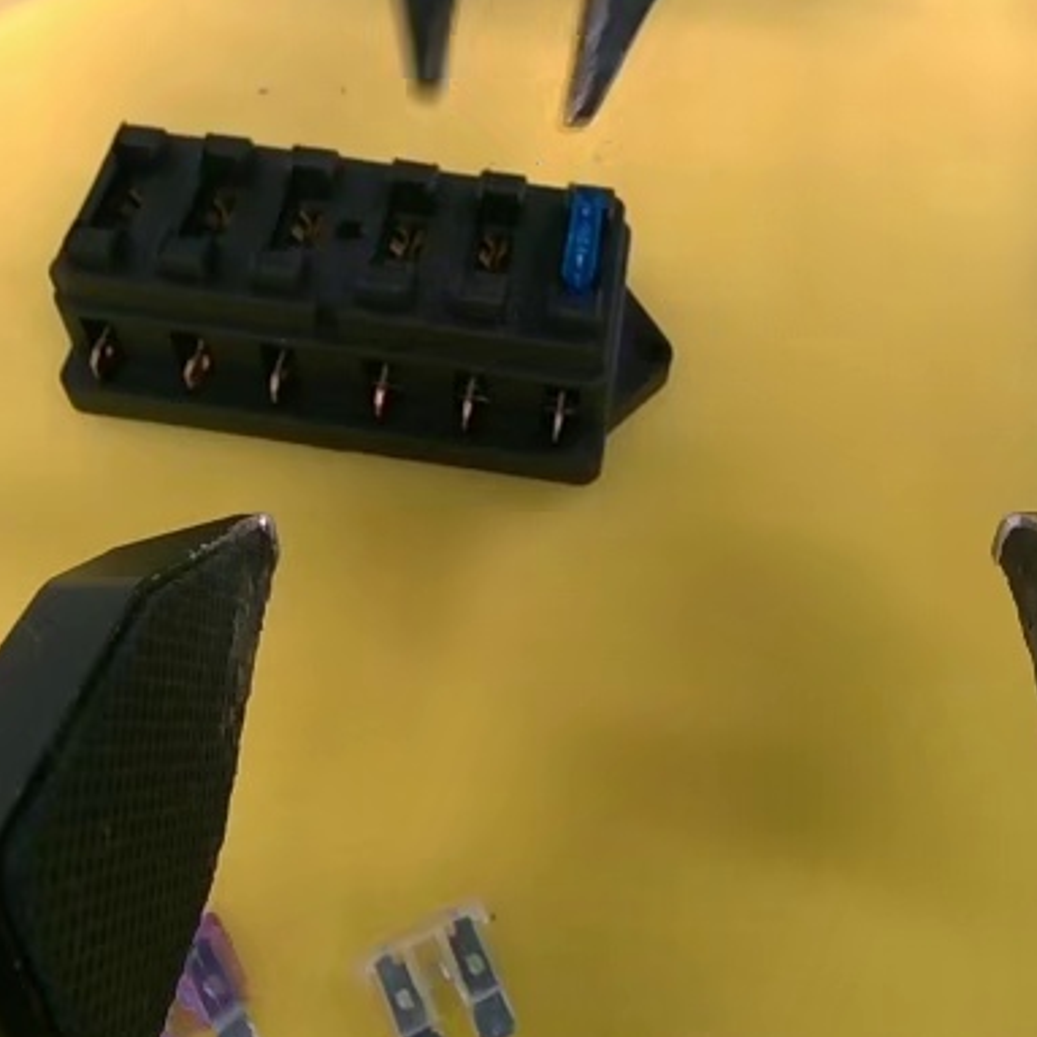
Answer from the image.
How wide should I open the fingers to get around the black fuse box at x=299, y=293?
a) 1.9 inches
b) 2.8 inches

a) 1.9 inches

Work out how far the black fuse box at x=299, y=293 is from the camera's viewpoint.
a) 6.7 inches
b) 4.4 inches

a) 6.7 inches

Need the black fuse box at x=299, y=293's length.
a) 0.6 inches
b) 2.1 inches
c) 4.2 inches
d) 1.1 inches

c) 4.2 inches

